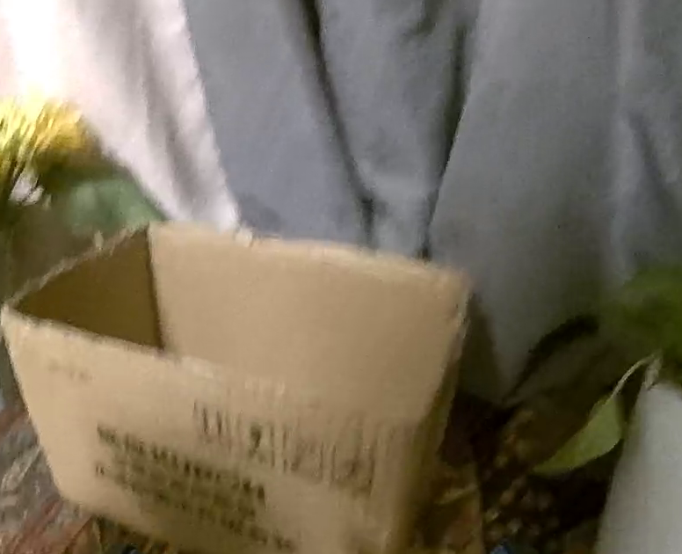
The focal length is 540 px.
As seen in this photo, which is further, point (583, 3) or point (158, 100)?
point (158, 100)

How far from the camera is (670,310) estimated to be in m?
0.207

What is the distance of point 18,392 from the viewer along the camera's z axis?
1.354 ft

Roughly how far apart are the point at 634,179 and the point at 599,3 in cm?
15.2

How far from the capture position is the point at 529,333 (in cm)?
35.1

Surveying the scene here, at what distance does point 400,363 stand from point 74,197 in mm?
276

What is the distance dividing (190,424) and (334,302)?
5.65 inches

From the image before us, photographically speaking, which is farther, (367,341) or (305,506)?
(367,341)

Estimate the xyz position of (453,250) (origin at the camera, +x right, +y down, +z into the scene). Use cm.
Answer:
(7.5, -1.9, 35.5)

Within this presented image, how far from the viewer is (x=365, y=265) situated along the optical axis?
32.8 cm

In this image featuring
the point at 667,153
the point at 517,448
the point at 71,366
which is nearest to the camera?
the point at 71,366

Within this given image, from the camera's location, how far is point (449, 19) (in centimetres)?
32.6

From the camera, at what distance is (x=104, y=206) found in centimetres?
39.1

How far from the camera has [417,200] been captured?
37.5 cm

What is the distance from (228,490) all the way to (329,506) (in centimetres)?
5.3

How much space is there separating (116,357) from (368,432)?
0.118 m

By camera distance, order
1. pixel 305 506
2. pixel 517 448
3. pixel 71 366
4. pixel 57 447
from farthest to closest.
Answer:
pixel 517 448
pixel 57 447
pixel 71 366
pixel 305 506

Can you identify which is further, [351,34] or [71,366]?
[351,34]

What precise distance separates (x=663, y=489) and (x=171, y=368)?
0.238m

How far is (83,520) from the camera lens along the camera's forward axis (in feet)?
0.983

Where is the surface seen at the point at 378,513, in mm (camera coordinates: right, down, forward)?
(16, 97, 207)

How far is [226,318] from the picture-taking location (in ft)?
1.256

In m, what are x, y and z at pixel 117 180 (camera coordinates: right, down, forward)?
(-0.178, -0.085, 0.411)
